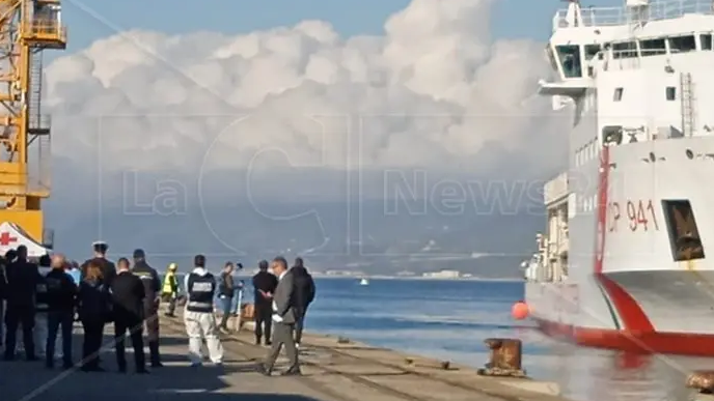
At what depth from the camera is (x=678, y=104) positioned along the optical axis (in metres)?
41.4

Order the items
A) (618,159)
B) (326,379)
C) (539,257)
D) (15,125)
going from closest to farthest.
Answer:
(326,379) → (618,159) → (15,125) → (539,257)

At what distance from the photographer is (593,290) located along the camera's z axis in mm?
44512

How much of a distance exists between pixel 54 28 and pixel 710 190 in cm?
2316

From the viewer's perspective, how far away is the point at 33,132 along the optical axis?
167ft

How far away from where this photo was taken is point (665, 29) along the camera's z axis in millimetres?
42956

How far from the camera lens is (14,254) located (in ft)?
83.3

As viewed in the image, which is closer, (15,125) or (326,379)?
(326,379)

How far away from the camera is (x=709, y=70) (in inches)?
1636

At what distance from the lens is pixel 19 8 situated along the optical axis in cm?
5111

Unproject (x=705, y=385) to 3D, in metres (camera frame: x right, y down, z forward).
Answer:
(4.94, 2.64, 23.50)

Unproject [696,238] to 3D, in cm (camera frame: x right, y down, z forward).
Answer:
(765, 86, 3723)

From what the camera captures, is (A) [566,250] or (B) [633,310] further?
(A) [566,250]

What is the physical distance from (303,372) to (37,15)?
3108 centimetres

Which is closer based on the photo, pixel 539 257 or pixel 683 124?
pixel 683 124

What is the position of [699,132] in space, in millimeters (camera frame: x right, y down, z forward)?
(8446, -1686, 40727)

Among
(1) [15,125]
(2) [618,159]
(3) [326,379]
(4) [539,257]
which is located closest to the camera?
(3) [326,379]

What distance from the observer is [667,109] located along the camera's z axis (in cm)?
4157

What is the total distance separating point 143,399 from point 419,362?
11.2 meters

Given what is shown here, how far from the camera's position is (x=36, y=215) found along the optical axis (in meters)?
46.6

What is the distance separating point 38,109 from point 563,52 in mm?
16078

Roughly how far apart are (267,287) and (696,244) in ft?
41.3

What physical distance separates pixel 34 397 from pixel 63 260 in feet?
16.4
